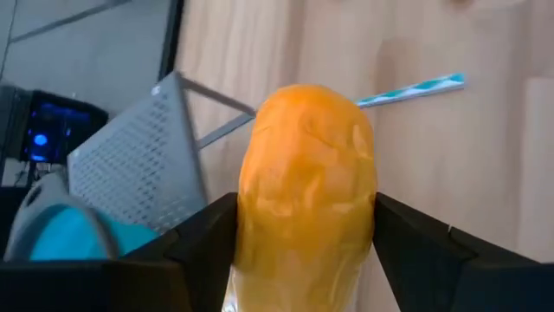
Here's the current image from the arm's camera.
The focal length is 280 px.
[request] Is it the case that the surface at <222, 49> is closer to the camera than the surface at <451, 53>?
A) No
B) Yes
[reply] A
[request] distance from camera to the surface at <147, 27>?
A) 712 cm
B) 209 cm
C) 386 cm
[reply] B
[request] Estimate depth: the surface at <397, 205>.
A) 16 cm
B) 9 cm
[reply] B
[request] How far does the surface at <442, 57> lie from the point of view of this shot?
A) 31 cm
B) 21 cm
C) 46 cm
[reply] A
[request] Distance of the surface at <96, 144> from the lens?
A) 35 cm
B) 55 cm
C) 85 cm
D) 23 cm
[reply] A
